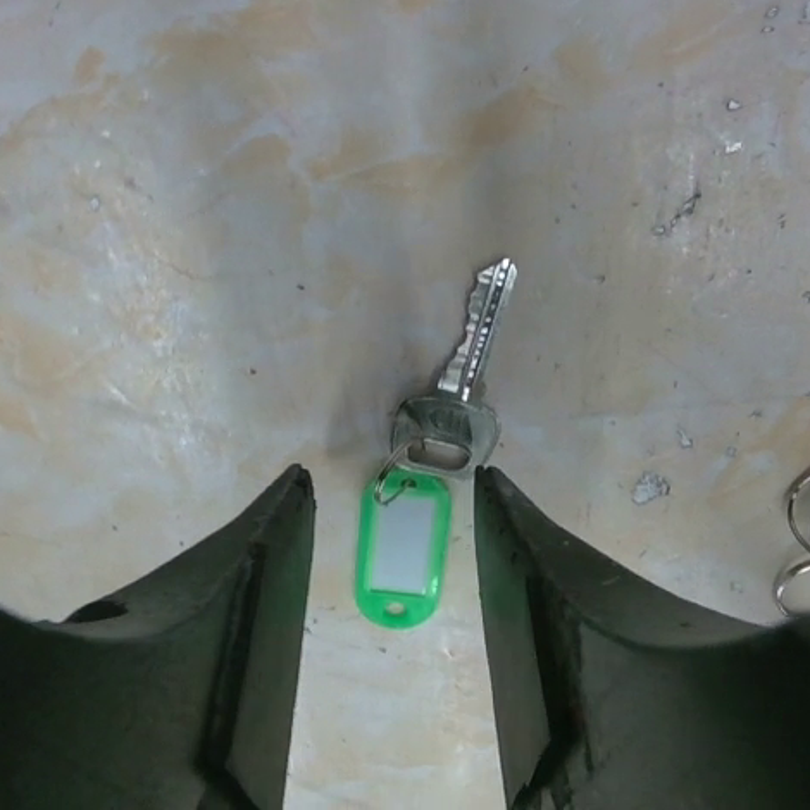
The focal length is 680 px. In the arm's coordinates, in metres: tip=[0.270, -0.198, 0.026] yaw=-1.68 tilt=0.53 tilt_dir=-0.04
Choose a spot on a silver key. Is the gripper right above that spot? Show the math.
Silver key: at (445, 435)
Going straight down, the gripper lands at: (398, 463)
Error right in the image ≈ 0.011 m
Error up in the image ≈ 0.007 m
Image right, in the arm's axes = (cos(yaw), sin(yaw)) = (cos(-1.68), sin(-1.68)) = (-0.109, -0.994)
Image up, in the arm's axes = (-sin(yaw), cos(yaw)) = (0.994, -0.109)
Move = error right × image right + error up × image up = 0.011 × (-0.109, -0.994) + 0.007 × (0.994, -0.109) = (0.006, -0.012) m
Target = tip + move = (0.270, -0.198) + (0.006, -0.012) = (0.276, -0.210) m
Length of the move = √(0.006² + (-0.012)²) = 0.013 m
Lined up (within 0.02 m)? 0.013 < 0.02, so yes
